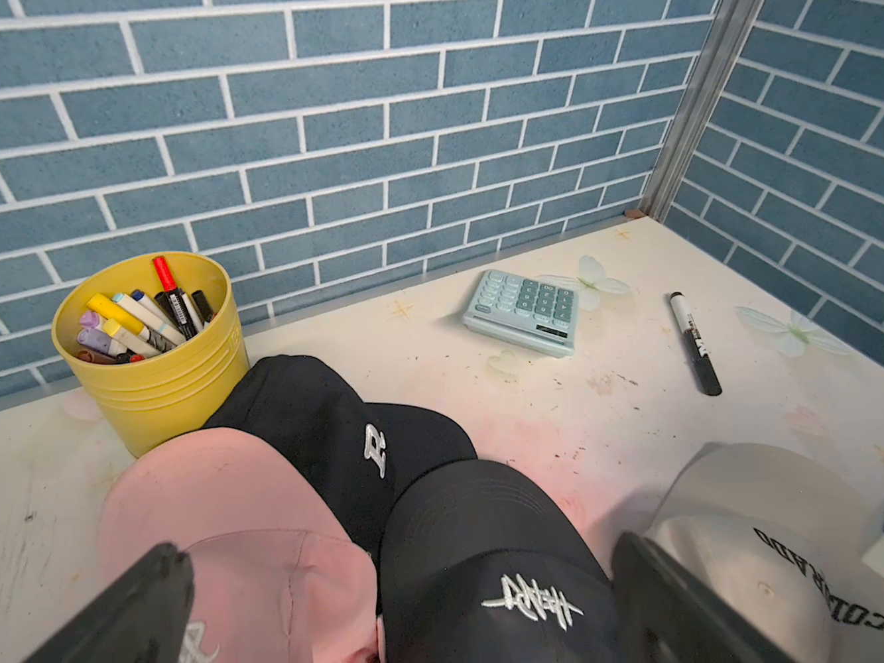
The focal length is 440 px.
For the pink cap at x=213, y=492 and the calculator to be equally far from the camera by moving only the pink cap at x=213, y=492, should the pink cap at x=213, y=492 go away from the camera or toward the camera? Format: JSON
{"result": "away from the camera"}
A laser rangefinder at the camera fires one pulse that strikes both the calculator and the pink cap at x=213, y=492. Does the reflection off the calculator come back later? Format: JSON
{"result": "yes"}
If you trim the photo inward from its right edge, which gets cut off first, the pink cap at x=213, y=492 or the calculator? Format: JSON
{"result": "the calculator"}
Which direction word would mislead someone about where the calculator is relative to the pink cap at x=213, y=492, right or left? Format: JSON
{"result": "left"}
